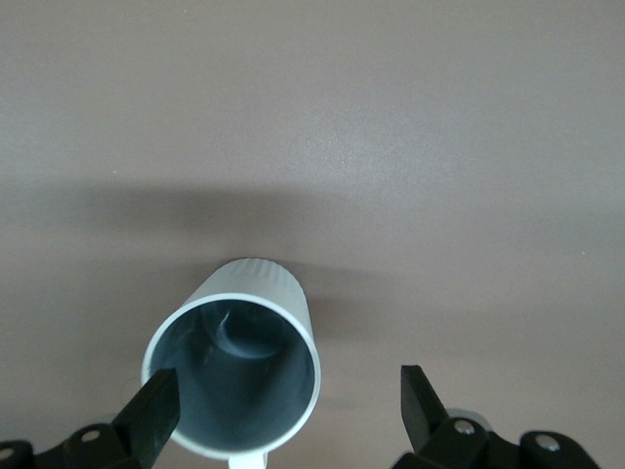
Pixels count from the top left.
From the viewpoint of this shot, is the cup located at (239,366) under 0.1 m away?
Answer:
no
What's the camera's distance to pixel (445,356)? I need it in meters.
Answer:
Looks like 0.276 m.
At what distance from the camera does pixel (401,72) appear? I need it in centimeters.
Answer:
24.5 cm.
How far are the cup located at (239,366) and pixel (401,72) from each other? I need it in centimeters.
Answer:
~22.0 cm
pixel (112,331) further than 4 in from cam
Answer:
yes
